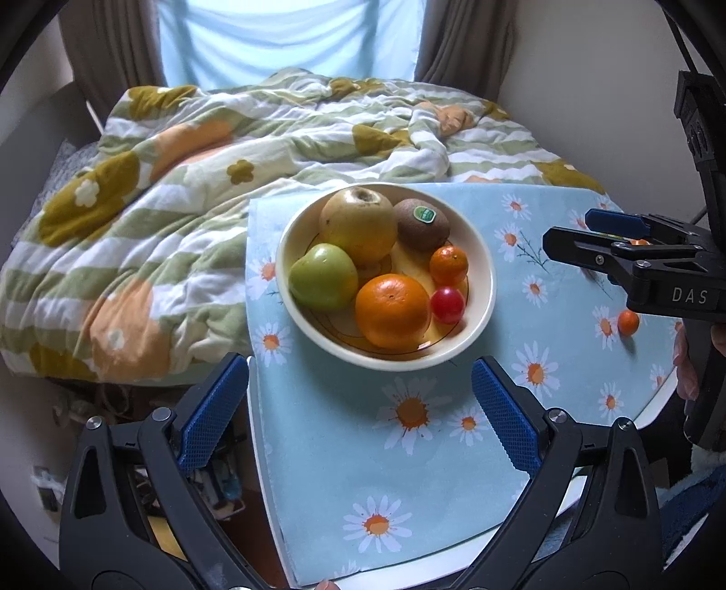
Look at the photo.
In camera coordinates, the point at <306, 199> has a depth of 327 millimeters.
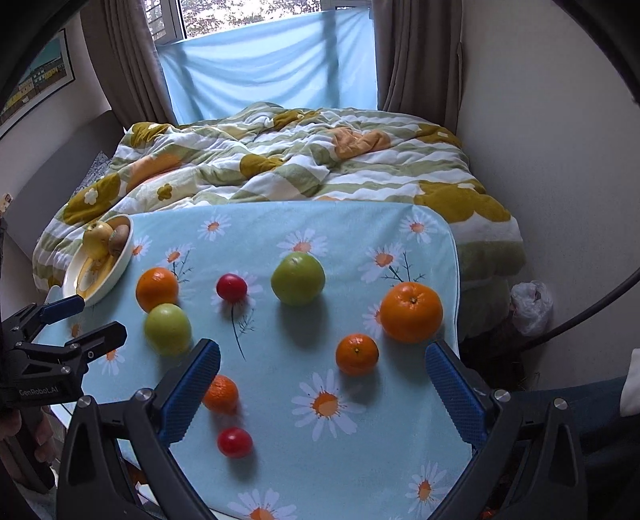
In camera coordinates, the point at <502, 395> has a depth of 60 millimeters.
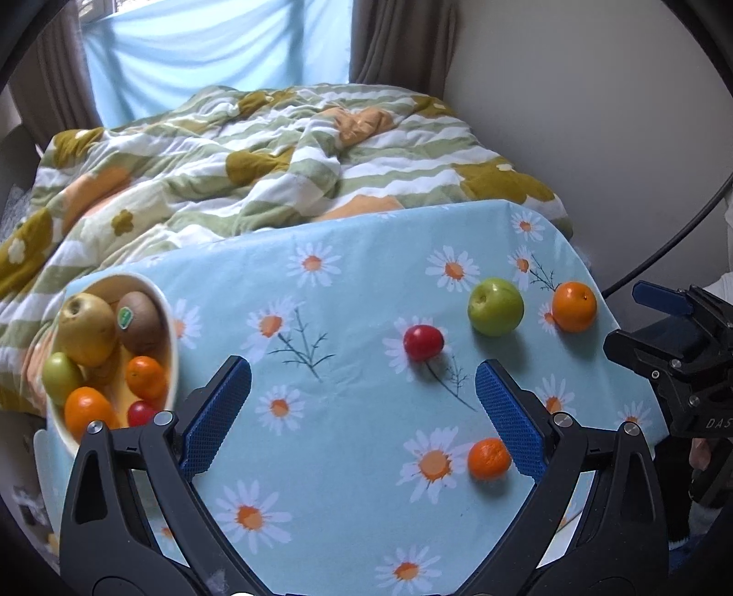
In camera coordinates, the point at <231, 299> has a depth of 249 millimeters.
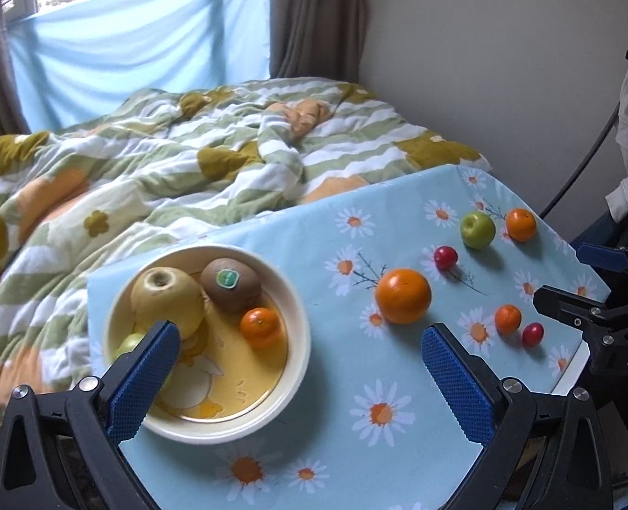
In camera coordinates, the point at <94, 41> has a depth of 719 millimeters.
